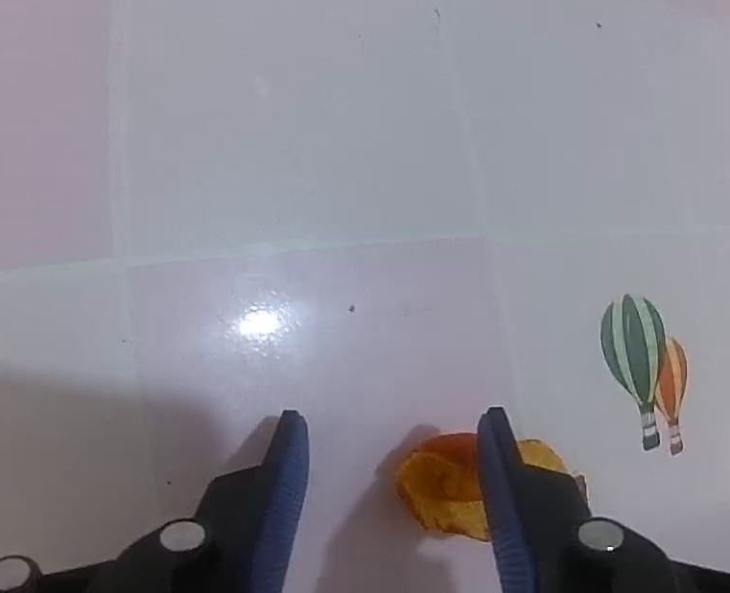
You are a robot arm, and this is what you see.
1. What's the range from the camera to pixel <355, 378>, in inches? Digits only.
5.2
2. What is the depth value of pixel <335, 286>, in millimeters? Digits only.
135
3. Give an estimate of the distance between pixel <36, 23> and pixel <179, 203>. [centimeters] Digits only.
6.3
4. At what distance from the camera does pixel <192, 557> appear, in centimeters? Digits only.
7.4
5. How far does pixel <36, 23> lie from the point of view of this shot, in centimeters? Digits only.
12.0
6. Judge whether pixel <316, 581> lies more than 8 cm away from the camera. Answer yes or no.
Yes
